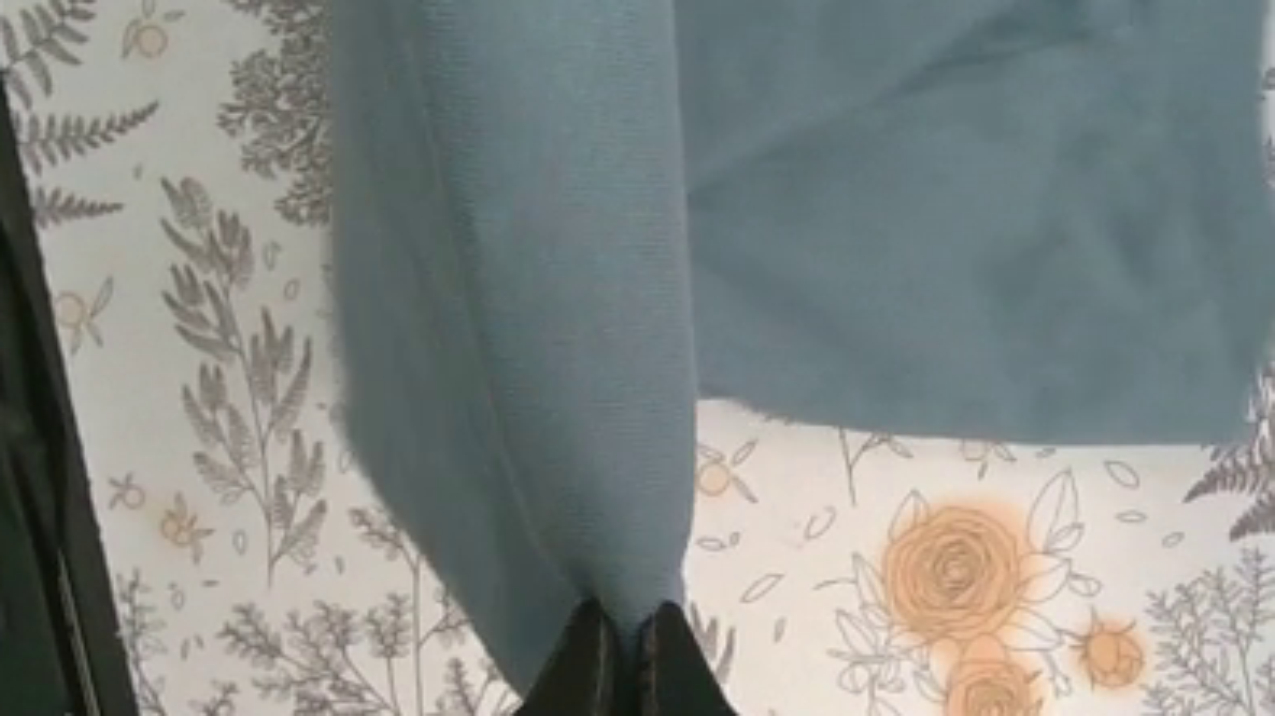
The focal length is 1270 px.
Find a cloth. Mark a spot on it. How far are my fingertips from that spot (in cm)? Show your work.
Where the fingertips would meet: pixel (631, 629), depth ~ 14.9 cm
Cloth: pixel (795, 24), depth ~ 33.1 cm
Forward = object depth - fingertip depth = 33.1 - 14.9 = 18.2 cm
Right of the fingertips ~ 4.1 cm
Down from the fingertips ~ -13.5 cm
Straight-line distance = sqrt(forward**2 + right**2 + down**2) = sqrt(18.2**2 + 4.1**2 + (-13.5)**2) = 23.0 cm
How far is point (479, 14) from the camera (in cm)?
12.8
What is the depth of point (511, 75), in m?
0.130
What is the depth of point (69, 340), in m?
0.333
